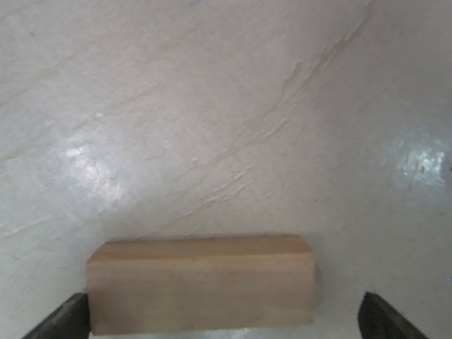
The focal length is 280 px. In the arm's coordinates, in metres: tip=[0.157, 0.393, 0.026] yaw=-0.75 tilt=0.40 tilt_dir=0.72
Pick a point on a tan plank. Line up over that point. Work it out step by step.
Tan plank: at (201, 284)
Spot straight below the gripper: (223, 314)
Offset right in the image ≈ -0.008 m
Offset up in the image ≈ 0.012 m
Image right, in the arm's axes = (cos(yaw), sin(yaw)) = (cos(-0.75), sin(-0.75)) = (0.732, -0.682)
Image up, in the arm's axes = (-sin(yaw), cos(yaw)) = (0.682, 0.732)
Move = offset right × image right + offset up × image up = -0.008 × (0.732, -0.682) + 0.012 × (0.682, 0.732) = (0.002, 0.014) m
Goal = tip + move = (0.157, 0.393) + (0.002, 0.014) = (0.159, 0.407) m
Distance to move = √(0.002² + 0.014²) = 0.014 m
Lined up already (within 0.02 m)? 0.014 < 0.02, so yes
